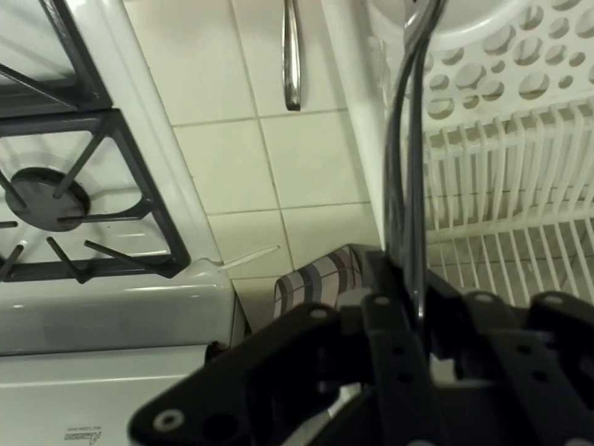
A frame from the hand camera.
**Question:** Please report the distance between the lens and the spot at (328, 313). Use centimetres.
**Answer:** The camera is 11.9 centimetres from the spot at (328, 313).

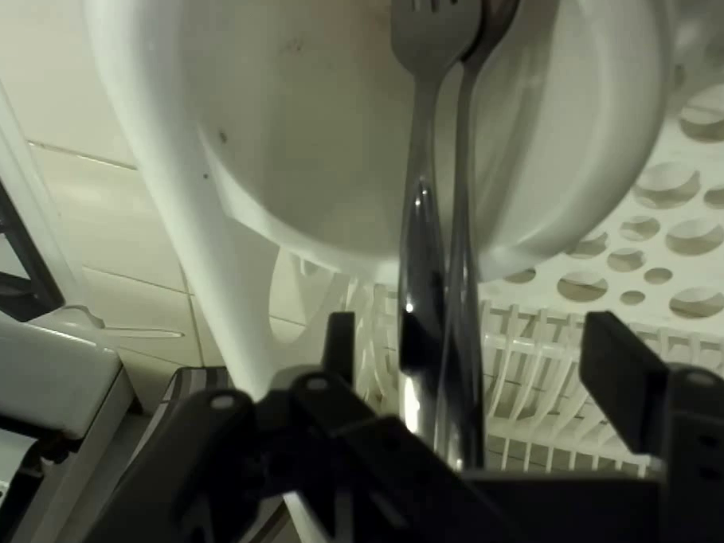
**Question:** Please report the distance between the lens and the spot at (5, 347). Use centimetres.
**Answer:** The camera is 53.5 centimetres from the spot at (5, 347).

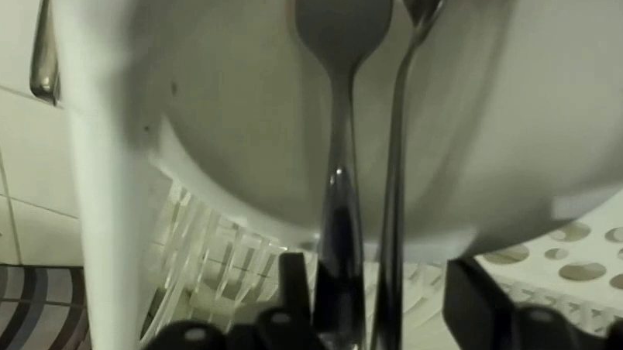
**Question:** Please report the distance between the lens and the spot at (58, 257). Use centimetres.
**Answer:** The camera is 44.0 centimetres from the spot at (58, 257).

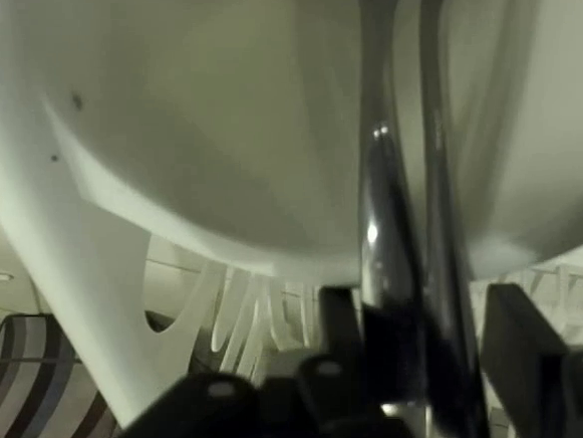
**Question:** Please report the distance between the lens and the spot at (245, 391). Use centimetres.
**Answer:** The camera is 11.7 centimetres from the spot at (245, 391).

